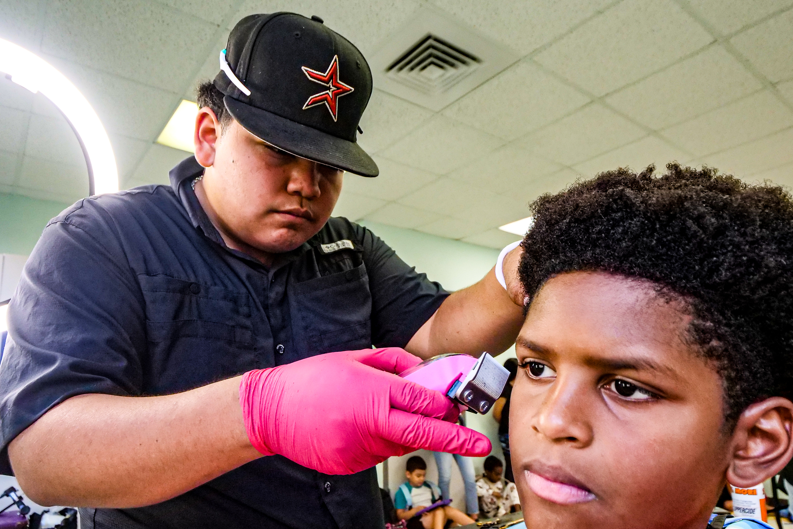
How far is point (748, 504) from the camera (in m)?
1.358
